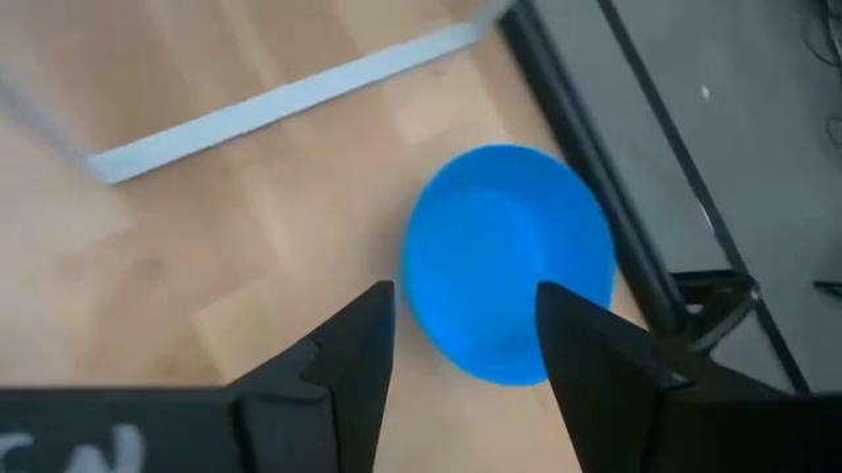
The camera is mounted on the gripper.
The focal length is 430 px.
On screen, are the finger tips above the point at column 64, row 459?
yes
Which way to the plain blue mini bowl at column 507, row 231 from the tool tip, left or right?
right
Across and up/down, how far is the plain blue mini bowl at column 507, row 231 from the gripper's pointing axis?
4.3 cm to the right, 3.4 cm down
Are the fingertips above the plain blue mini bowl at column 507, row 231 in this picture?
no
